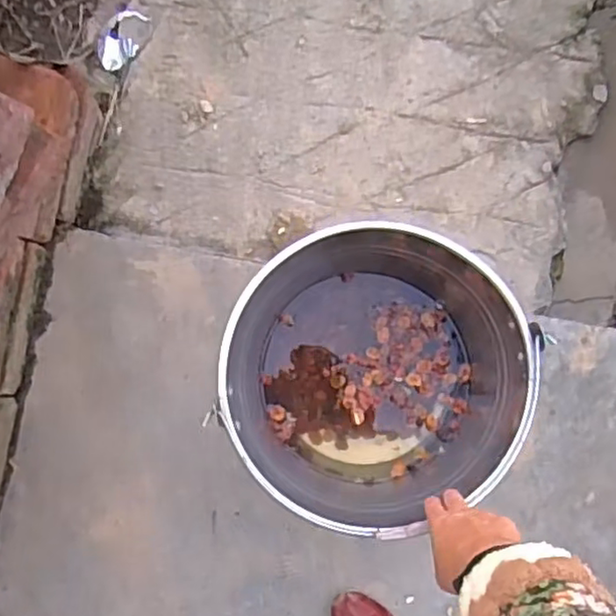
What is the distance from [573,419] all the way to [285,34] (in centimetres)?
76.9

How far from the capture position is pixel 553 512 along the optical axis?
917 millimetres

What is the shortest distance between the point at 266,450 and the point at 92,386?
364 mm

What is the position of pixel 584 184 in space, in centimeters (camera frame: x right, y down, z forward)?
(49.0, -21.8, 114.0)

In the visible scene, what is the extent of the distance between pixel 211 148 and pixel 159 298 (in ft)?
0.876

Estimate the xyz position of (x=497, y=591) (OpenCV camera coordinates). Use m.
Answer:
(0.121, 0.181, 0.412)

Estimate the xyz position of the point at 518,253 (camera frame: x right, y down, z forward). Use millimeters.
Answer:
(342, -89, 1050)

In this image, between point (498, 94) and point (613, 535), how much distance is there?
0.721 meters

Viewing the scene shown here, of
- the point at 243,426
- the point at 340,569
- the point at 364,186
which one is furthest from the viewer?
the point at 364,186

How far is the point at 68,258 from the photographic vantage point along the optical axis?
38.35 inches

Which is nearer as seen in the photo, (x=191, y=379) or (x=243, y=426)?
(x=243, y=426)

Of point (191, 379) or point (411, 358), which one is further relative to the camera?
point (191, 379)

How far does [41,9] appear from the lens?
1.124 meters

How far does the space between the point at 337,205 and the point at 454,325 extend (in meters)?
0.314

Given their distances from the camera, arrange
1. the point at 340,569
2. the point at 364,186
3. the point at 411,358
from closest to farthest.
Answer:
the point at 411,358 < the point at 340,569 < the point at 364,186

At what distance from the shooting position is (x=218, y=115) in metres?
1.058

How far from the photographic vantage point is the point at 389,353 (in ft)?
2.703

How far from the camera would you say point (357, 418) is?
31.98 inches

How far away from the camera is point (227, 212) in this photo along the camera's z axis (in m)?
1.032

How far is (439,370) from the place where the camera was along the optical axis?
82.5cm

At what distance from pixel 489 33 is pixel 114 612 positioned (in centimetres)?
109.7

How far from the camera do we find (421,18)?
1103mm
